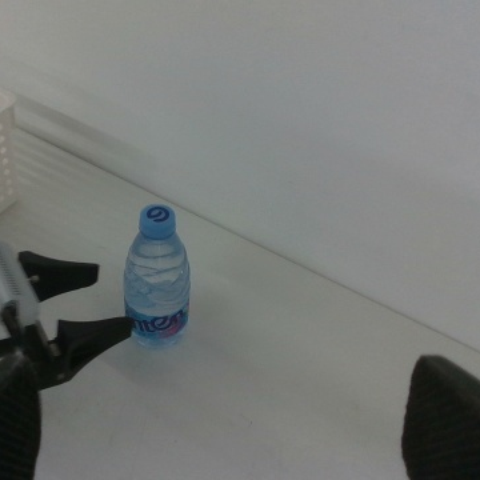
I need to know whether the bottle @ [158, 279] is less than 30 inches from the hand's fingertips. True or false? true
